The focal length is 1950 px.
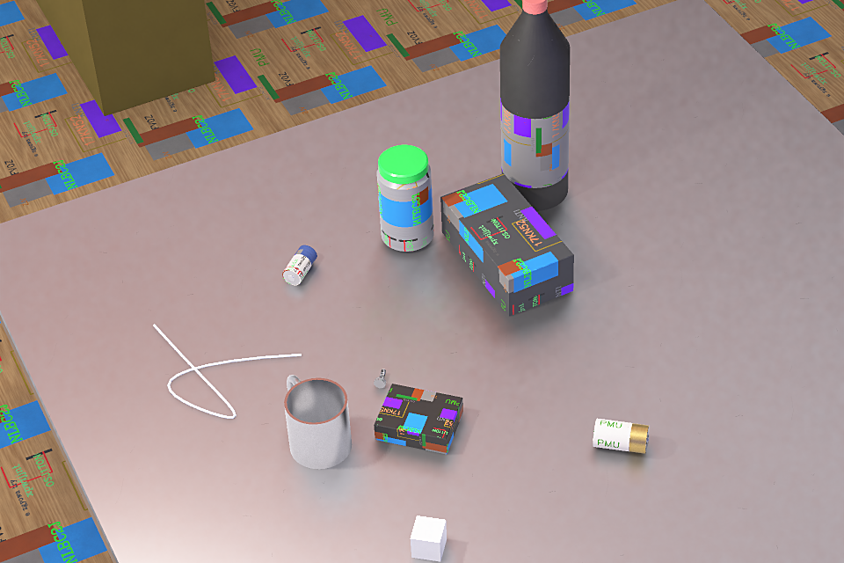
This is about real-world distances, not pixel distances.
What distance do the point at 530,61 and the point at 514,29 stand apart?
45 millimetres

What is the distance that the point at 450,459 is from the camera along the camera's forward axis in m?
2.263

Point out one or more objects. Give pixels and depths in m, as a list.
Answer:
- bottle [535,106]: 2.451 m
- battery [621,435]: 2.241 m

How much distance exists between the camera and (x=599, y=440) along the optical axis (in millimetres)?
2247

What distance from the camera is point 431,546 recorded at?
7.025 feet

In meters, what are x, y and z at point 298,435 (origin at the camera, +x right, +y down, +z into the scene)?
(-0.141, 0.175, 2.230)

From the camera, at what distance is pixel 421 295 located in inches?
97.03

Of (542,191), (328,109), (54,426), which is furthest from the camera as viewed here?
(328,109)

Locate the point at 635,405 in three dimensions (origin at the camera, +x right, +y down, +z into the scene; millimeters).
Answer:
(252, 147, 2313)

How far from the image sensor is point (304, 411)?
2.288 meters

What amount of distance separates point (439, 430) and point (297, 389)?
0.170 meters

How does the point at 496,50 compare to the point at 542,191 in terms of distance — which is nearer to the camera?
the point at 542,191

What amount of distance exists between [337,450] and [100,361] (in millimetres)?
347

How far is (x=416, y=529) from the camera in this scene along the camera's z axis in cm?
214.9

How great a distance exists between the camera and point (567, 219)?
8.388ft

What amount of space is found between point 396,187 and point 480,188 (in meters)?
0.127

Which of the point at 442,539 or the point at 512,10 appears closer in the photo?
the point at 442,539

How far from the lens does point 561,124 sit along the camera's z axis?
248.9 centimetres
